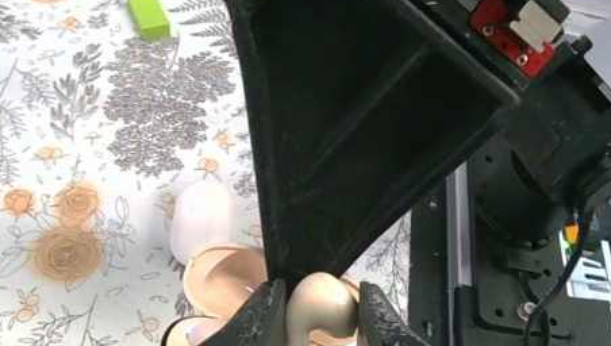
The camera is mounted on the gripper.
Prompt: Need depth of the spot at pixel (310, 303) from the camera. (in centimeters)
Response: About 14 cm.

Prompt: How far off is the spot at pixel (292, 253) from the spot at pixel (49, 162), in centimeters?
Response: About 34 cm.

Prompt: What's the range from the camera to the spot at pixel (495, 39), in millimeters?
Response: About 125 mm.

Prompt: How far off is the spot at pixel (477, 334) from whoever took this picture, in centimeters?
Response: About 39 cm.

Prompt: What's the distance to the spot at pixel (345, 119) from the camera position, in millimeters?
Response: About 141 mm.

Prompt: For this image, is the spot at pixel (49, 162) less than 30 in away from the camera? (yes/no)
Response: Yes.

